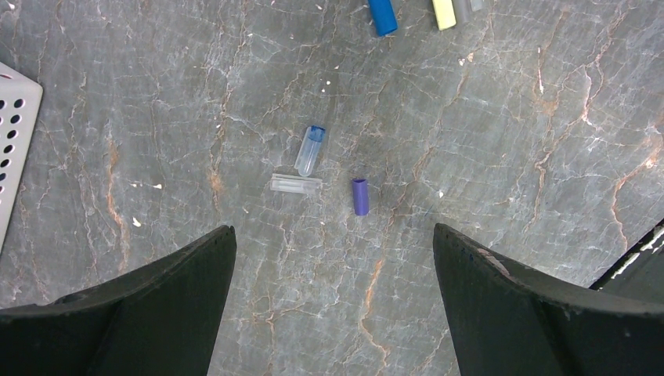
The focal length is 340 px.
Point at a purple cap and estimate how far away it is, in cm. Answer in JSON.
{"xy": [360, 189], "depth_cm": 28.5}
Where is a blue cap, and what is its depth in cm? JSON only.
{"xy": [384, 27], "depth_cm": 24.5}
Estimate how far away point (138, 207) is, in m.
0.322
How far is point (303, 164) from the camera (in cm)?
28.7
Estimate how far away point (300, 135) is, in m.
0.287
